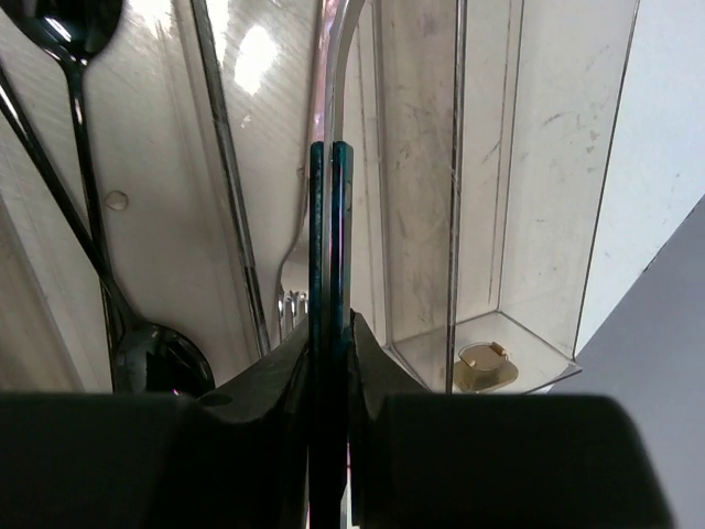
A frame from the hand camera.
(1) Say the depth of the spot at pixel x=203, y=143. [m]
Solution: The spot at pixel x=203, y=143 sits about 0.173 m away.
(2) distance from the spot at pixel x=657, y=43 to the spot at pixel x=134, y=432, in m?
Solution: Roughly 0.320 m.
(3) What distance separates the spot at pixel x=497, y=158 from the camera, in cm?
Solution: Estimated at 23.2 cm.
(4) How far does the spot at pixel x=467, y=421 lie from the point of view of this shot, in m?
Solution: Around 0.033 m.
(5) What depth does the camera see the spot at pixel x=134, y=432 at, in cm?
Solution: Depth: 3.5 cm.
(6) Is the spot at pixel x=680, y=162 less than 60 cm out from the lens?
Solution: yes
